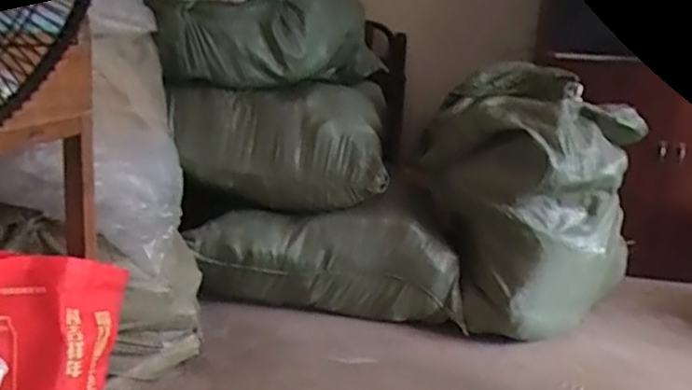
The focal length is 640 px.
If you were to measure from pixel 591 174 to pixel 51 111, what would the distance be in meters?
1.245

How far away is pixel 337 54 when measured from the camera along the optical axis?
1925 millimetres

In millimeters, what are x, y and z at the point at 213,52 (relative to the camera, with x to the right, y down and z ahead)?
(-347, -371, 1675)

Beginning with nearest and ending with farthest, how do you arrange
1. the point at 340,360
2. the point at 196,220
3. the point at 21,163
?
the point at 21,163, the point at 340,360, the point at 196,220

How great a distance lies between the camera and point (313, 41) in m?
1.763

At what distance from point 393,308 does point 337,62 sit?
761 mm

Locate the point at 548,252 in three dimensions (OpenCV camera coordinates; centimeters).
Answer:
(52.1, 14.7, 164.9)

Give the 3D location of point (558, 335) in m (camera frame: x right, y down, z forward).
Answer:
(0.588, 0.389, 1.779)

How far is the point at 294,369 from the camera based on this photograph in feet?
5.072

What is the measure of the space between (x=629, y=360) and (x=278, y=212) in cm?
102.7

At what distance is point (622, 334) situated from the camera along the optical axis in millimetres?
1844

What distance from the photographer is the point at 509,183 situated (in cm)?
163.4

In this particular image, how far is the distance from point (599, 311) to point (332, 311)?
82.7 centimetres

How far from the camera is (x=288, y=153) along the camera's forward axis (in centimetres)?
165.1

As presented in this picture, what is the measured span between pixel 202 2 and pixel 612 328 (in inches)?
57.12

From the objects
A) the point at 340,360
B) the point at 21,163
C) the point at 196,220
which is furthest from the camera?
the point at 196,220

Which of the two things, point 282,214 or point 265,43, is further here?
point 282,214

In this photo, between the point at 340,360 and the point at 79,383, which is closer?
the point at 79,383

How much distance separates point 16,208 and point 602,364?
1441mm

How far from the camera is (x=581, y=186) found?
1.621m

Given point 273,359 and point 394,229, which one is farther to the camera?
point 394,229

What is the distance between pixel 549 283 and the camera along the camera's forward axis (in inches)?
66.08

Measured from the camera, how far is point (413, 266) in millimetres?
1748
